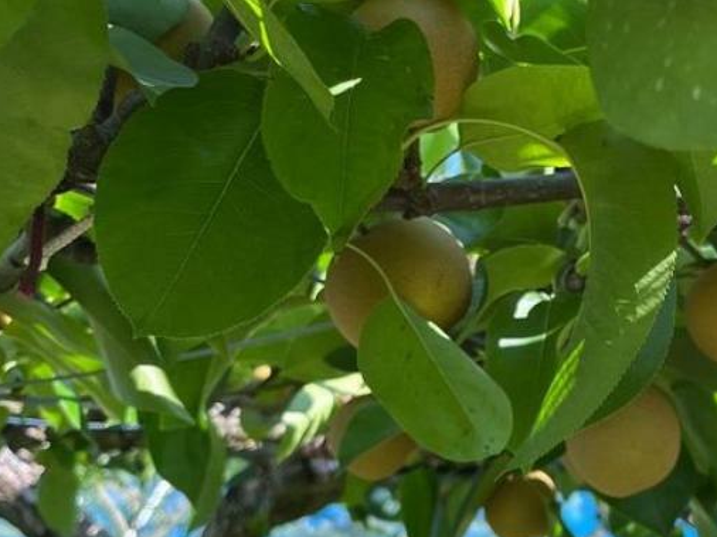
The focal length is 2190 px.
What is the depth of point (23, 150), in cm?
78.3
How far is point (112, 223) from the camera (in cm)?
78.3
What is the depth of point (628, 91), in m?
0.666
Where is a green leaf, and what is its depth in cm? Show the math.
Location: (612, 275)
Endpoints: (529, 464), (639, 145)
Size in the image = √((639 - 529)² + (464 - 145)²) = 337 px
Real size ≈ 11.6 cm
Distance from the camera = focal length × real size / size in the image = 2190 × 11.6 / 337 = 75.4 cm
